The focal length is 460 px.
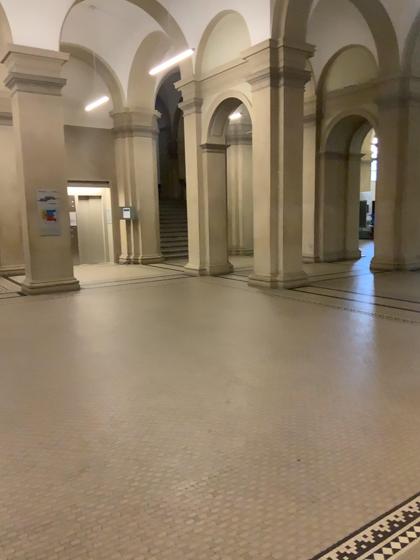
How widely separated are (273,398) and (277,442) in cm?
74

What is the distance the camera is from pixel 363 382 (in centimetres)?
411

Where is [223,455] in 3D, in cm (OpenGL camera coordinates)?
(9, -115, -296)

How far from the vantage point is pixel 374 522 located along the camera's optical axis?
2277 mm

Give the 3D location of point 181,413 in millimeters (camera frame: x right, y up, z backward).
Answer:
(-213, -1078, -3584)

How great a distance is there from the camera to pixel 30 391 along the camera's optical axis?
13.3 ft

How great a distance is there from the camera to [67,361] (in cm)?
485

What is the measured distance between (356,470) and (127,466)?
138 cm

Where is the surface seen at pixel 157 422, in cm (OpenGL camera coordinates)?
(-38, -110, -344)

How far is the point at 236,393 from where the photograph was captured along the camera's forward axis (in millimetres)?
3947

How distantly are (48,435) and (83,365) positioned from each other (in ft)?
4.83

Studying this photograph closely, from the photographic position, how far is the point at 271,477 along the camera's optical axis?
8.86ft

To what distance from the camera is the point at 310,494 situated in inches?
99.6

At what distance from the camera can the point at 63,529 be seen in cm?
230

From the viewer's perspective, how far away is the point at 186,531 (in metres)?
2.26
